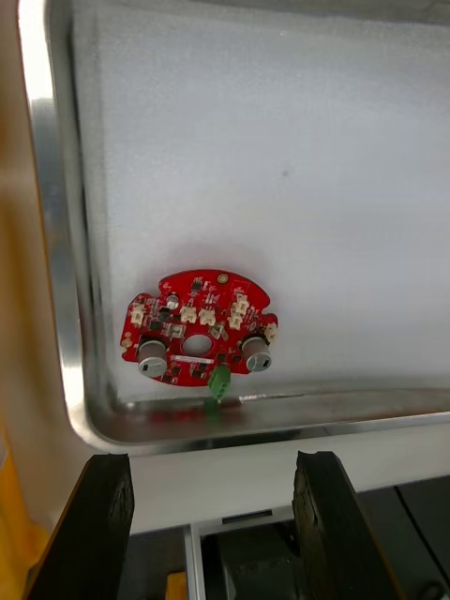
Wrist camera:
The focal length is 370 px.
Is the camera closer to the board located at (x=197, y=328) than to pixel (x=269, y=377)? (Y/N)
Y
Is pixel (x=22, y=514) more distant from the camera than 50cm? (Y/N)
N
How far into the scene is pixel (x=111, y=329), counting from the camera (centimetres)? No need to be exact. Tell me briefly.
Measured from the camera, pixel (x=111, y=329) is 22cm away.
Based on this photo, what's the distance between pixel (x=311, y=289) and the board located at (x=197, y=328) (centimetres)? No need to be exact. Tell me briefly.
Straight-line distance, pixel (x=311, y=289) to the board located at (x=197, y=328): 8cm.
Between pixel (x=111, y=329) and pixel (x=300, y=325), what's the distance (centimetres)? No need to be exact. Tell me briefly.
The direct distance between pixel (x=111, y=329) and pixel (x=300, y=325) works out to 12cm.
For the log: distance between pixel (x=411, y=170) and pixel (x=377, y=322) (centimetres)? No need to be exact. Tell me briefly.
Pixel (x=411, y=170) and pixel (x=377, y=322) sit about 10cm from each other.
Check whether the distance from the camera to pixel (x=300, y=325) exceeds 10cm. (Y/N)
Y
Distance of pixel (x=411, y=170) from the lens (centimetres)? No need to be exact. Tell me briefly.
The camera is separated from pixel (x=411, y=170) by 22cm.
